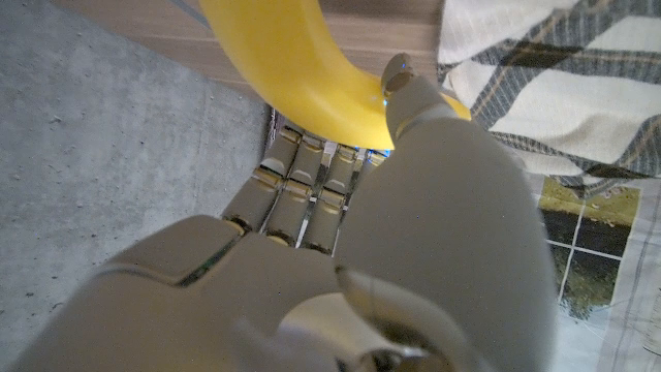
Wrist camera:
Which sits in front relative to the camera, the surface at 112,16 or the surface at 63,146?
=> surface at 112,16
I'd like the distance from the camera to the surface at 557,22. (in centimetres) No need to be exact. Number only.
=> 14
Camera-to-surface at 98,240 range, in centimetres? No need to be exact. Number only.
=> 40
